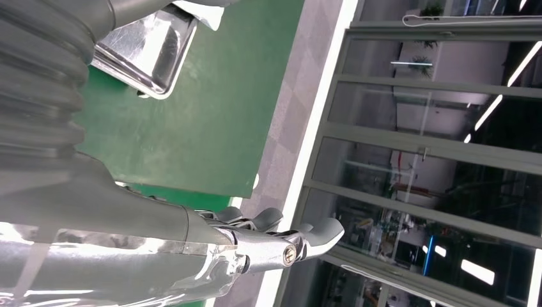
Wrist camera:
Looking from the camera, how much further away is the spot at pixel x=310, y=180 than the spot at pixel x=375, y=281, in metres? 0.4
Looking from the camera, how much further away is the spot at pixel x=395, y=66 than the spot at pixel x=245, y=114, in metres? 2.1
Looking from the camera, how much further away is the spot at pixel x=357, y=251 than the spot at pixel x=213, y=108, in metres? 1.9
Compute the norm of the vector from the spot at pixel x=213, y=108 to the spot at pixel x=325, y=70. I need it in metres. 2.2
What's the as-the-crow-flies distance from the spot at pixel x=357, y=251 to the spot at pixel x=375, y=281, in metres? 0.3
